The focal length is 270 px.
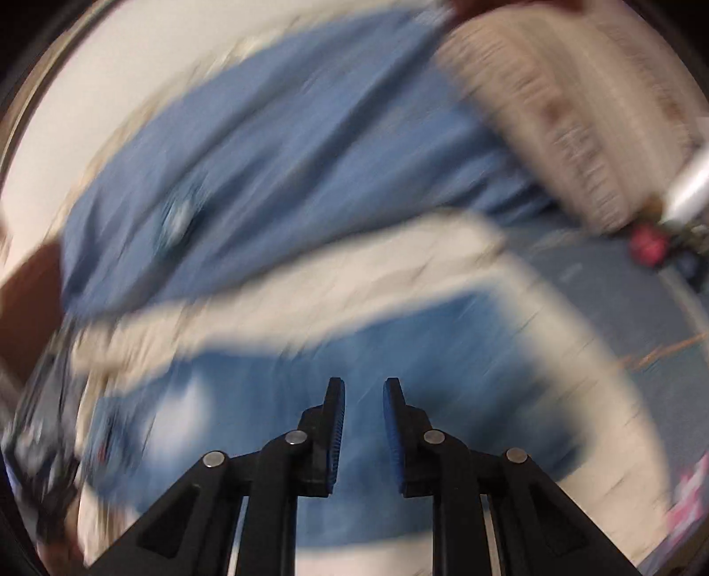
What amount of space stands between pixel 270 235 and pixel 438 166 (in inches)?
10.13

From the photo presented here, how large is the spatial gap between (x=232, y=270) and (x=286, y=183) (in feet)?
0.502

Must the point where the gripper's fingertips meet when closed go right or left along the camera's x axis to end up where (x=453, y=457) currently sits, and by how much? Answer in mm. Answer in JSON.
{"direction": "right", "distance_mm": 26}

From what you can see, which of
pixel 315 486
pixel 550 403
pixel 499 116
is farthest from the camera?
pixel 499 116

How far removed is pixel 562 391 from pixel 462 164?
1.052 ft

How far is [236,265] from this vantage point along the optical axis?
0.374 m

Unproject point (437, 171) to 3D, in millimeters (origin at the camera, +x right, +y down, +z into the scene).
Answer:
(107, -192, 326)

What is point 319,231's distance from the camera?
0.349 m

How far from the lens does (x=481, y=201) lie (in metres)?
0.344

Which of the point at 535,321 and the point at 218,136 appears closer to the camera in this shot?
the point at 535,321

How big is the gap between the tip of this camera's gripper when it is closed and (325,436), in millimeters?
49

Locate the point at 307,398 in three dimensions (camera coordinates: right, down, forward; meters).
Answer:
(-0.040, 0.066, 0.198)

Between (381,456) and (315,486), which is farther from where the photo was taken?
(381,456)

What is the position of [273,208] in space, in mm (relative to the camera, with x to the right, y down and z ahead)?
(-129, -153, 371)

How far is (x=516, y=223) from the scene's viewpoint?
0.335 m

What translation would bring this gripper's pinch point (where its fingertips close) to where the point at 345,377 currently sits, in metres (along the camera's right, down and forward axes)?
(-0.012, 0.013, 0.073)

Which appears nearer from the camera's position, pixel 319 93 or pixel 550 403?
pixel 550 403

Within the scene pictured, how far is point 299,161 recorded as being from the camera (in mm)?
348

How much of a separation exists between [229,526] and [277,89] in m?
0.503

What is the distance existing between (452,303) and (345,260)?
158mm

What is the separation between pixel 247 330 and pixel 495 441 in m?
0.300

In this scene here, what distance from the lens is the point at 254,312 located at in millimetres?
350

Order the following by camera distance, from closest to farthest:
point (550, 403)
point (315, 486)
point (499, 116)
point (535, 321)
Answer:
point (315, 486), point (550, 403), point (535, 321), point (499, 116)

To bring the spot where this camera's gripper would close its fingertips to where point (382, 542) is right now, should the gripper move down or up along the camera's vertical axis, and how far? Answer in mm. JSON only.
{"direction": "down", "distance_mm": 98}

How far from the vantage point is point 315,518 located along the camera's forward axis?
134 millimetres

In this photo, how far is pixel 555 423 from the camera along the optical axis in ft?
0.425

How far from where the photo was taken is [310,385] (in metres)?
0.205
